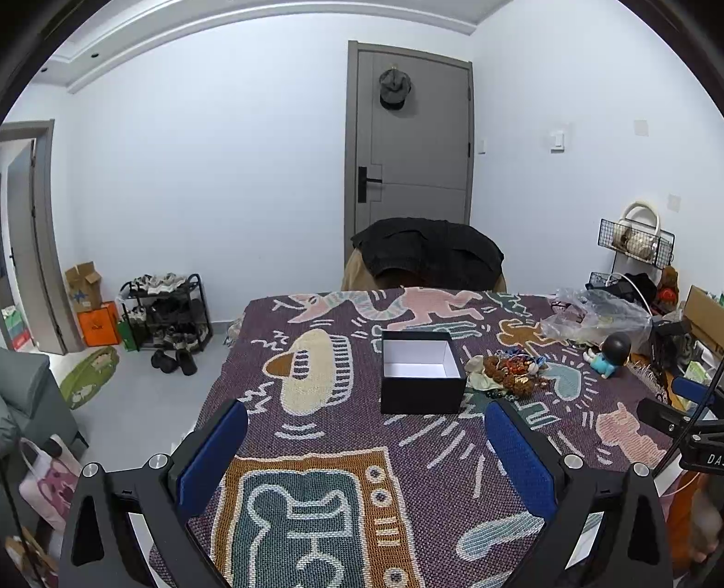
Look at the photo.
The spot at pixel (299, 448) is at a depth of 0.279 m.
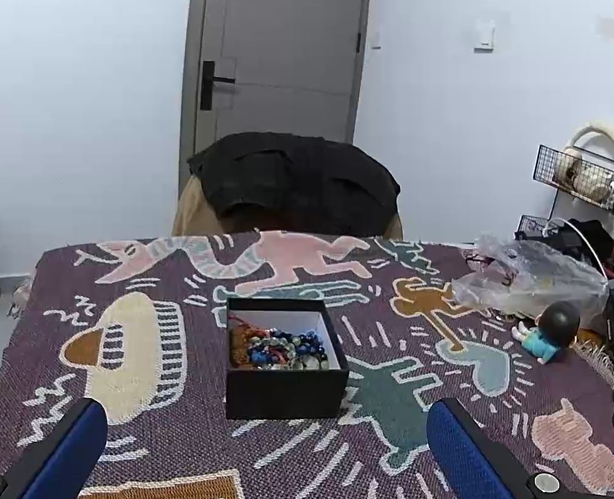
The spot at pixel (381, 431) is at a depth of 0.320 m.
